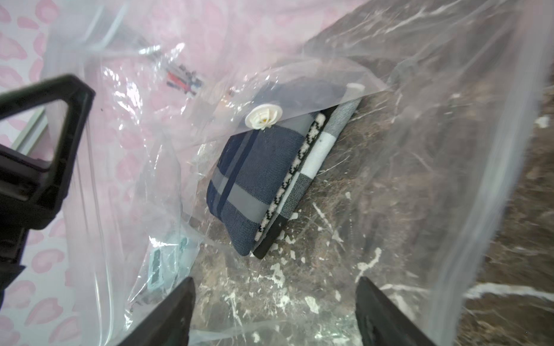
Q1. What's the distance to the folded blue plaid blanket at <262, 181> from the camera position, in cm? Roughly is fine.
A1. 31 cm.

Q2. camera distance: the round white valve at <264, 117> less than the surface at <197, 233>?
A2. Yes.

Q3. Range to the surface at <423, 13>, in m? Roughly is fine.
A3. 0.32 m.

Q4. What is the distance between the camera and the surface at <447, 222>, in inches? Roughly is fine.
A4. 8 in.

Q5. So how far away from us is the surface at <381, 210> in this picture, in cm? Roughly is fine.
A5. 25 cm.

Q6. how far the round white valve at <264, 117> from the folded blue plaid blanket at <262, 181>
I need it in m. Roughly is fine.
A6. 0.09 m.

